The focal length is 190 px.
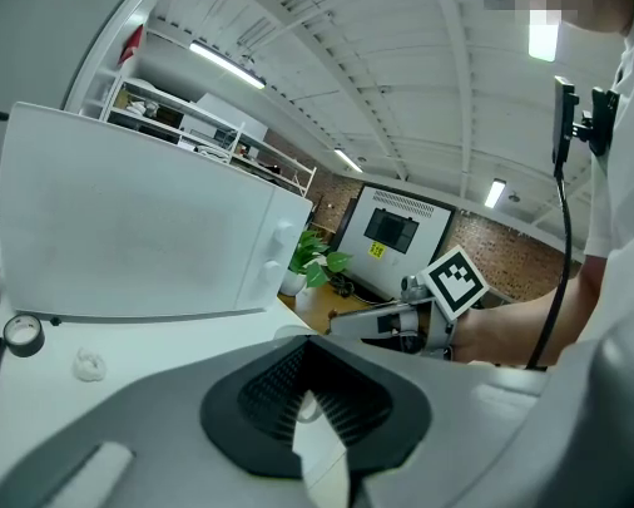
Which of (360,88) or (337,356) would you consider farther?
(360,88)

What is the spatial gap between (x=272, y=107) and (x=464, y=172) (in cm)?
382.5

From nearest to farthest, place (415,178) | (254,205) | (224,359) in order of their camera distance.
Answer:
(224,359)
(254,205)
(415,178)

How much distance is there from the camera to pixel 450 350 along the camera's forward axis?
0.20 metres

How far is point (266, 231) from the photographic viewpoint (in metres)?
0.30

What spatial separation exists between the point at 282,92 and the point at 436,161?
126.33 inches

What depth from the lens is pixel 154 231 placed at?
182 mm

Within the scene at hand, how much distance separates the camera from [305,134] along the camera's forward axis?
3.85 m

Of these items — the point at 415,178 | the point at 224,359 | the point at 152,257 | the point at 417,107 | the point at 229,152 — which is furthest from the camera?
the point at 415,178

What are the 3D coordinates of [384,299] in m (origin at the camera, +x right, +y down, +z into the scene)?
(0.279, 0.187, 0.763)

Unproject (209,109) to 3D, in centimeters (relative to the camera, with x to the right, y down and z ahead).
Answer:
(-207.0, -286.4, 282.8)

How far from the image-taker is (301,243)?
22.56 inches

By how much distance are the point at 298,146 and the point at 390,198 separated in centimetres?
394.9

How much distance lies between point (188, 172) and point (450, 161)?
13.665 ft

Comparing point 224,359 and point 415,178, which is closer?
point 224,359

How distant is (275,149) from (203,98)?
186.6 centimetres

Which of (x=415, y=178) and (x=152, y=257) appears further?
(x=415, y=178)

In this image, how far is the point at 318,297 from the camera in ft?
2.15

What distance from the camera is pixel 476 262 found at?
3.56 m

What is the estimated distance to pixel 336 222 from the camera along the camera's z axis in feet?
15.08

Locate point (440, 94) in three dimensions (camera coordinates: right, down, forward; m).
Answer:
(1.528, -1.884, 1.655)

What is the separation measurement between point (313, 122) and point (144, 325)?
4496 millimetres

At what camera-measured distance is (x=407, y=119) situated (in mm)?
2459
